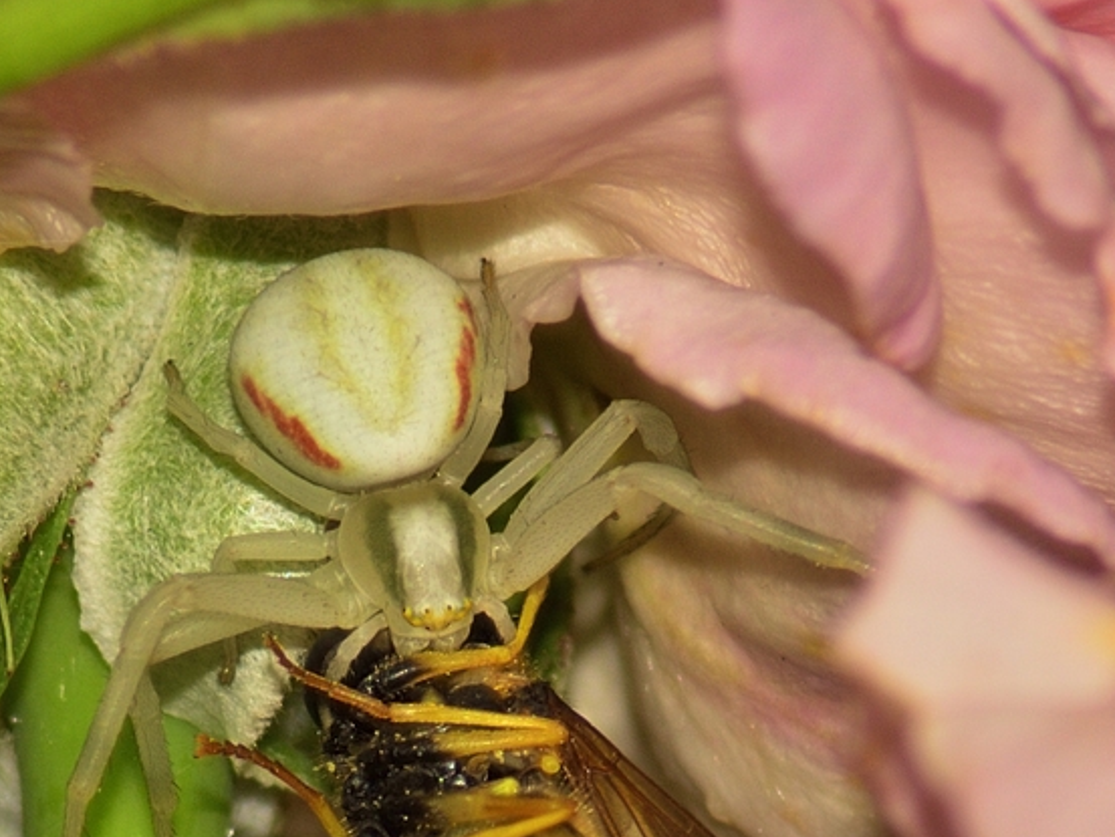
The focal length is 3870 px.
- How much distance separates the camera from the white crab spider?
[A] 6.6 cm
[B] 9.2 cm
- [B] 9.2 cm
